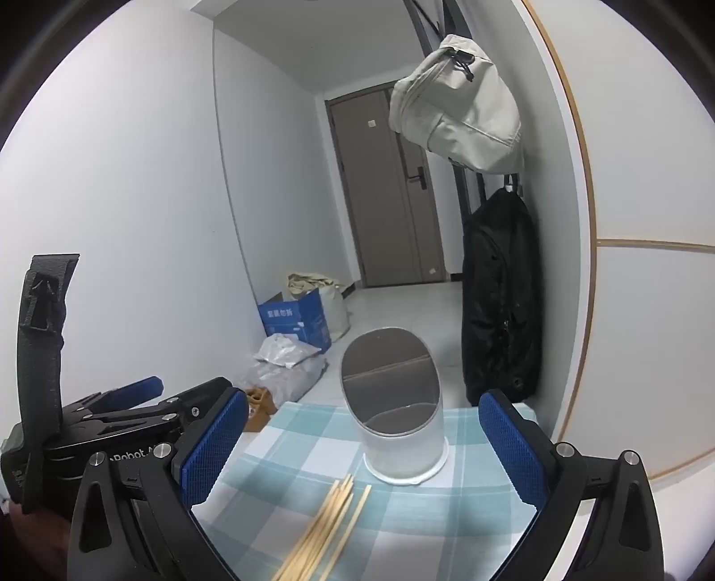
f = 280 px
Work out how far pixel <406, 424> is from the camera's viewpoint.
284 millimetres
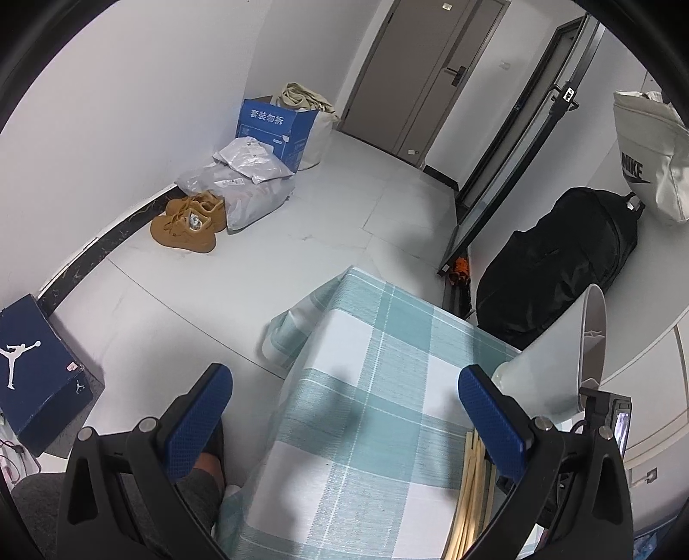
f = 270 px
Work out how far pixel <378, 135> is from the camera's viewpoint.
2086 millimetres
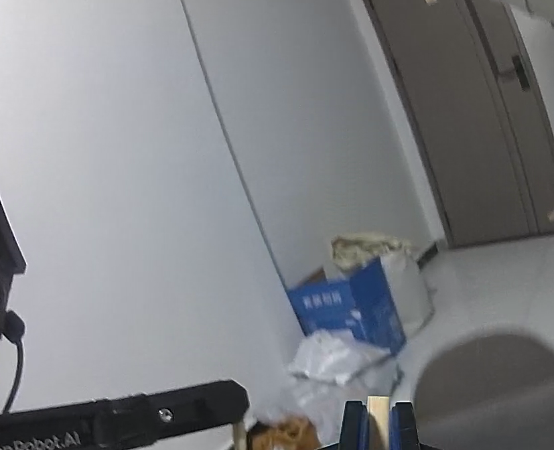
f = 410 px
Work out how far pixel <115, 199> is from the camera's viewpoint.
1160 millimetres
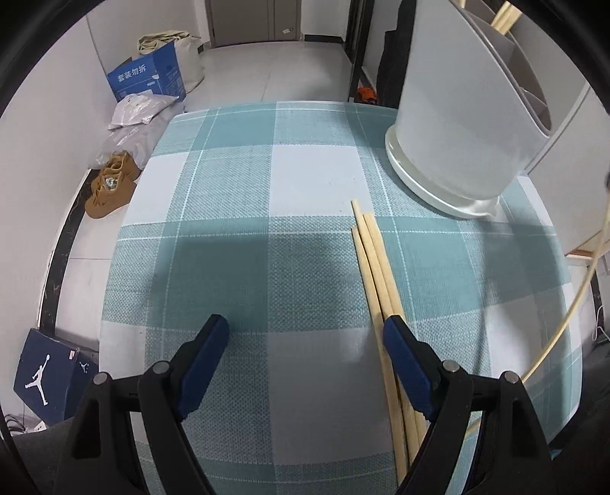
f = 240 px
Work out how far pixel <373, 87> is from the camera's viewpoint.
852 millimetres
